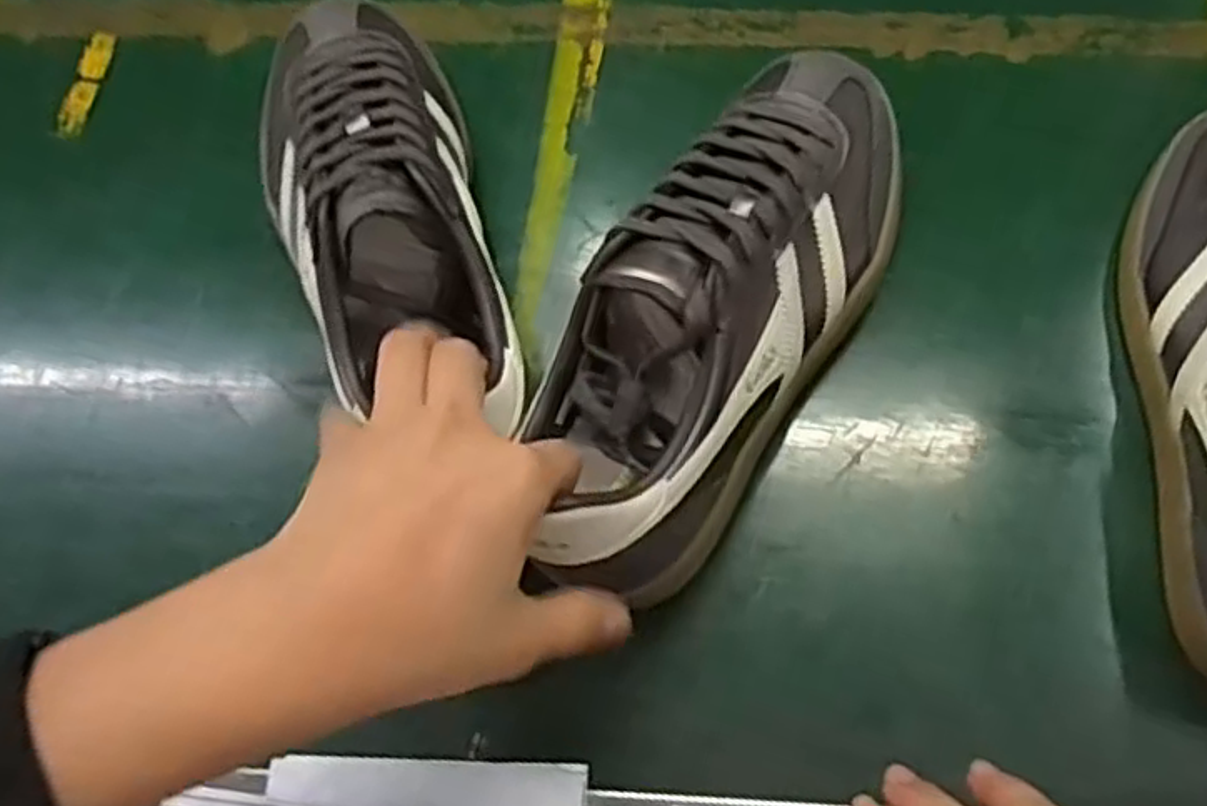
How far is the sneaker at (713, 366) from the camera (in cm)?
41.3
